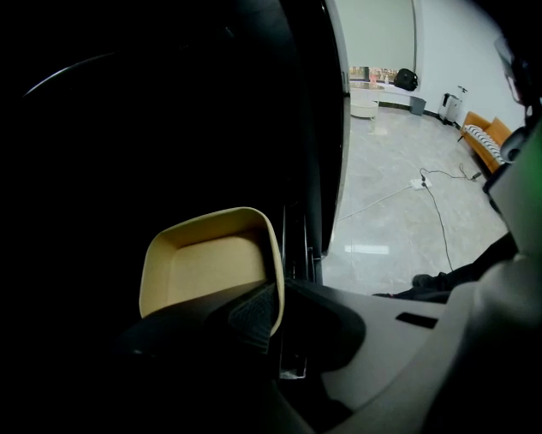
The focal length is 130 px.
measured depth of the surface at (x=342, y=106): 0.114 m
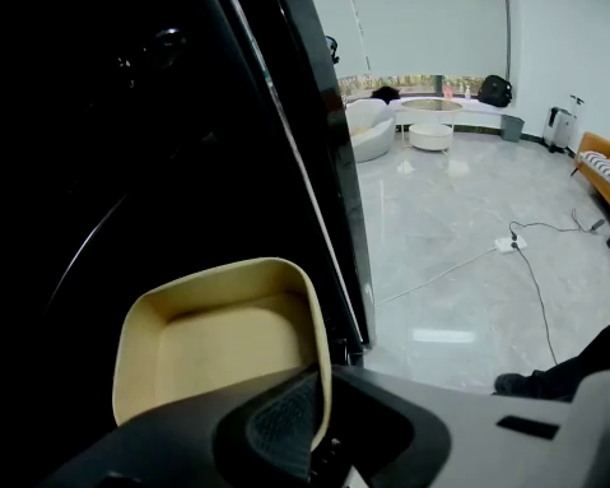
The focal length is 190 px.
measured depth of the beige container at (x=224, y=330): 0.137 m
